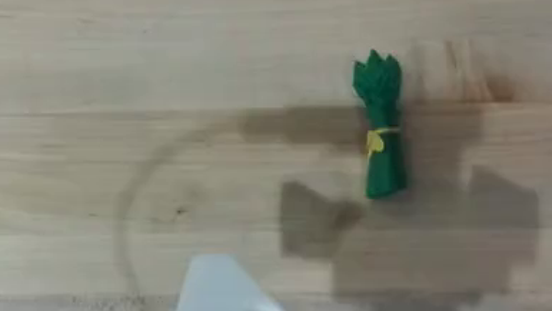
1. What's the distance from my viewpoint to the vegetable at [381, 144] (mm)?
359
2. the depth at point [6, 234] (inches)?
16.6
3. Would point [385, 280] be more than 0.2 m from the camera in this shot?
yes
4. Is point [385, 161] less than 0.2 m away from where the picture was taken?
no
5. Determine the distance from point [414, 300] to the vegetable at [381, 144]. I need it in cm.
12.2
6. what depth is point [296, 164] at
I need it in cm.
39.0
